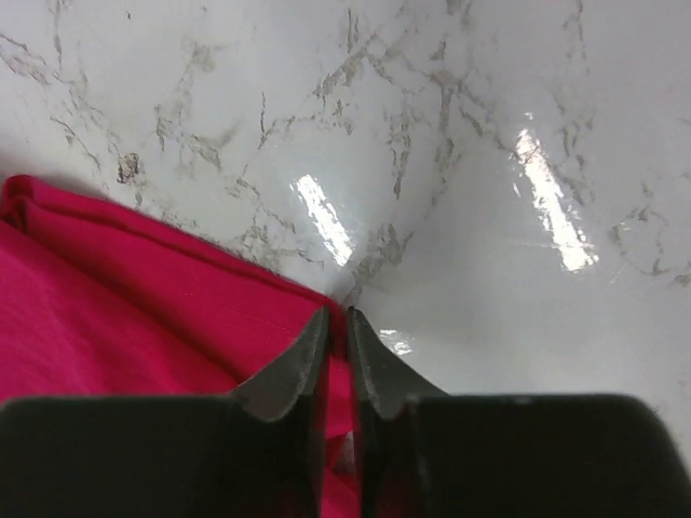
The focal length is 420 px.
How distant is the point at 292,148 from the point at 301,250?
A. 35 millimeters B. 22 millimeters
A.
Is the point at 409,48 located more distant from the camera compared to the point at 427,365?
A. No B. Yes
A.
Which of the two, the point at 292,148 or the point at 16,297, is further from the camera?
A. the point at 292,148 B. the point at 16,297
B.
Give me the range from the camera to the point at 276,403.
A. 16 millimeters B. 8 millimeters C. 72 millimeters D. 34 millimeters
C.
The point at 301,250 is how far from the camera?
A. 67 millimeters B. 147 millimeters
B.
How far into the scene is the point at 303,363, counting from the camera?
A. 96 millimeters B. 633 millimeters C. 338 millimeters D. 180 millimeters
A.
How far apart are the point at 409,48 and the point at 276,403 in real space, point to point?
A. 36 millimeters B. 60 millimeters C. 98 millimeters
C.
